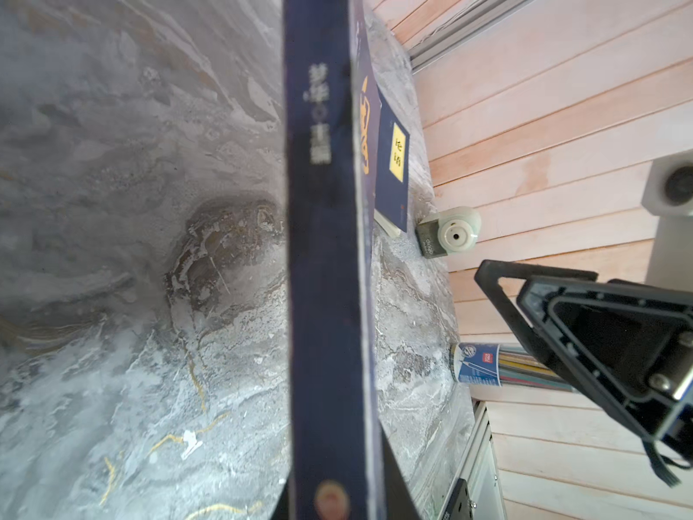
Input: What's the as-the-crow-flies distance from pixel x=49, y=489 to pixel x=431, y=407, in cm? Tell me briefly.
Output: The direct distance between pixel x=49, y=489 and pixel x=431, y=407 works out to 40.3 centimeters.
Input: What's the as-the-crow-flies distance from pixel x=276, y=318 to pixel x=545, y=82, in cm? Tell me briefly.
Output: The direct distance between pixel x=276, y=318 and pixel x=545, y=82 works out to 59.9 centimeters.
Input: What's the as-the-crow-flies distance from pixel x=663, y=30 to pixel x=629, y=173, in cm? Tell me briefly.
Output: The direct distance between pixel x=663, y=30 and pixel x=629, y=173 works out to 18.8 centimeters.
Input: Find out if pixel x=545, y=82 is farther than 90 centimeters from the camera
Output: nope
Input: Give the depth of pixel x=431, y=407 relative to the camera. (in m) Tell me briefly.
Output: Measured from the camera, pixel x=431, y=407 is 0.418 meters away.
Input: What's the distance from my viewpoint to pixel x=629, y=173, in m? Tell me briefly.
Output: Seen from the camera, pixel x=629, y=173 lies at a depth of 0.480 meters.
